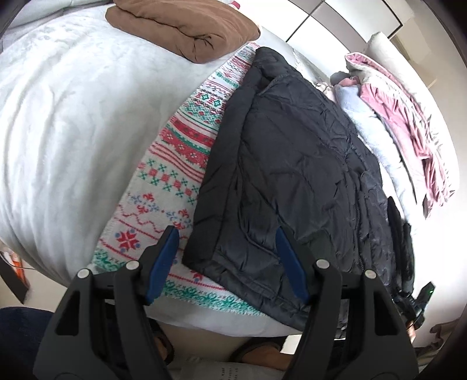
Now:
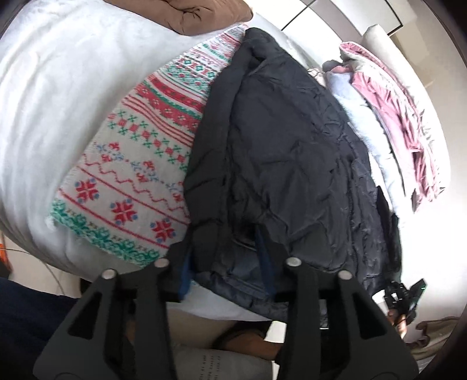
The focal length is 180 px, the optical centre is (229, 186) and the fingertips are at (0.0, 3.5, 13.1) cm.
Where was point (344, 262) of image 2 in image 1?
[350, 270]
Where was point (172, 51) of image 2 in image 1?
[189, 85]
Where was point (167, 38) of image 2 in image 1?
[181, 68]
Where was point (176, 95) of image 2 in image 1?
[199, 137]
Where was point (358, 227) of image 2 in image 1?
[366, 237]
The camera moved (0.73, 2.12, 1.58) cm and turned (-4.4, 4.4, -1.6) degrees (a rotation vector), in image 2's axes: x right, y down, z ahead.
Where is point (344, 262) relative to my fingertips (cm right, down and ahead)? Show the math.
In image 1: (350, 270)
Lens distortion: too large to triangulate
Estimated depth ≈ 18.4 cm
Right of the camera ≈ 15.2 cm
Down from the camera ≈ 10.0 cm
From the fingertips = (right, down, depth) − fingertips = (15.2, 10.0, 18.4) − (0.0, 3.5, 13.1) = (15.2, 6.5, 5.3) cm
Between the fingers? no
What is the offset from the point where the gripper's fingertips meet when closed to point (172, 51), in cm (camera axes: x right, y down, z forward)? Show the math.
In image 1: (189, 85)
Lens distortion: too large to triangulate
Estimated depth ≈ 16.8 cm
Right of the camera ≈ -6.9 cm
Down from the camera ≈ -16.6 cm
From the fingertips = (right, down, depth) − fingertips = (-6.9, -16.6, 16.8) − (0.0, 3.5, 13.1) = (-6.9, -20.1, 3.7) cm
Between the fingers? no
